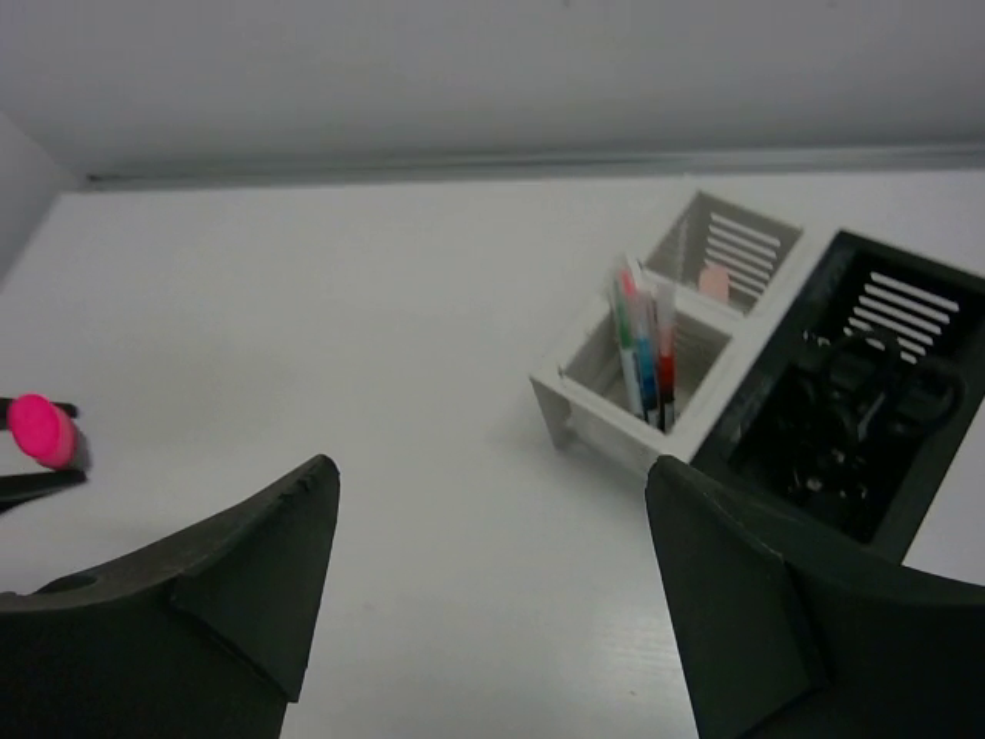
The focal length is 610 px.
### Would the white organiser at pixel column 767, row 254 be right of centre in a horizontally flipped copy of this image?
No

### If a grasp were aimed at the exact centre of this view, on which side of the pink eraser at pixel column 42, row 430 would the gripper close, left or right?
Right

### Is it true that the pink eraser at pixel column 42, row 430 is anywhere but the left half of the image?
No

